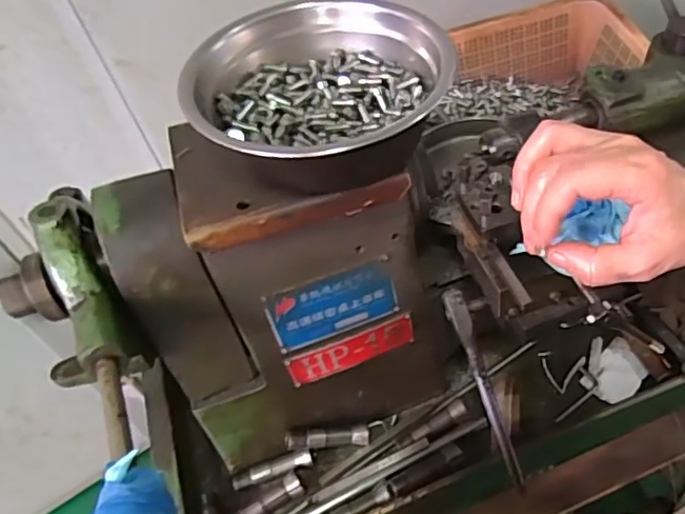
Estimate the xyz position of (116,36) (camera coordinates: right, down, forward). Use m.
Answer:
(-0.257, -0.257, 0.803)

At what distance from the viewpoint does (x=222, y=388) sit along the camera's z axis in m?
0.528

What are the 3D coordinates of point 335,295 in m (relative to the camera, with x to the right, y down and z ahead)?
(-0.003, 0.030, 0.481)

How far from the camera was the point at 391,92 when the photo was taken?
0.447 metres

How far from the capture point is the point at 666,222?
0.275 meters

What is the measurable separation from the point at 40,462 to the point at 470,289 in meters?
1.025

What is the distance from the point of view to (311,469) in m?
0.586

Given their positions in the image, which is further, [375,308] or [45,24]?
[45,24]

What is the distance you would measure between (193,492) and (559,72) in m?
0.711

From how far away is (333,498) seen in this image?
555mm

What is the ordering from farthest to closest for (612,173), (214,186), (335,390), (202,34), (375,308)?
(202,34) → (335,390) → (375,308) → (214,186) → (612,173)

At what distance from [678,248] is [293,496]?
0.421 metres

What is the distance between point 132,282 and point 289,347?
0.125 metres

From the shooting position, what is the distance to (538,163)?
297 millimetres

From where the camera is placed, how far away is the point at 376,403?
594mm

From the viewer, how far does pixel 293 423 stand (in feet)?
1.876

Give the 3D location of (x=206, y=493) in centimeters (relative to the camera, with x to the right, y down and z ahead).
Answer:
(-12.3, 22.1, 58.9)

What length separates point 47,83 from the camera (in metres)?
0.816

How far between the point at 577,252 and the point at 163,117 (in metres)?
0.706

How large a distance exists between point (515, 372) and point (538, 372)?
2.4 centimetres

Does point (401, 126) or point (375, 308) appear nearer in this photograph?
point (401, 126)

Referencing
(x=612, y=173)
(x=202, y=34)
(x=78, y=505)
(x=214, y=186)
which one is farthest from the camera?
(x=78, y=505)
